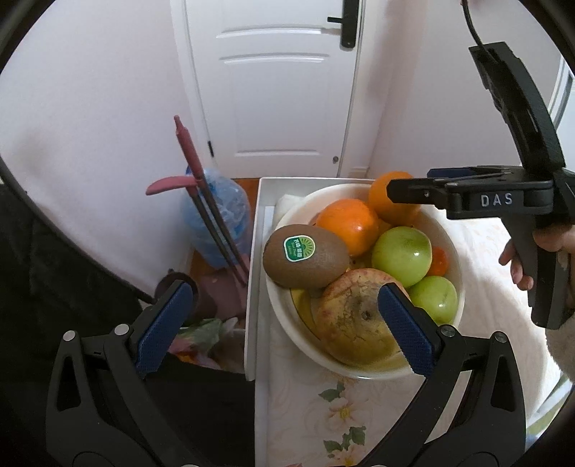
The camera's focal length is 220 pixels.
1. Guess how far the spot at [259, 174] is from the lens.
135.4 cm.
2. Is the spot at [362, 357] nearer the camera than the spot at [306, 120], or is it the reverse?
The spot at [362, 357].
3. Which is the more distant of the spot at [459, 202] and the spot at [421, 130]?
The spot at [421, 130].
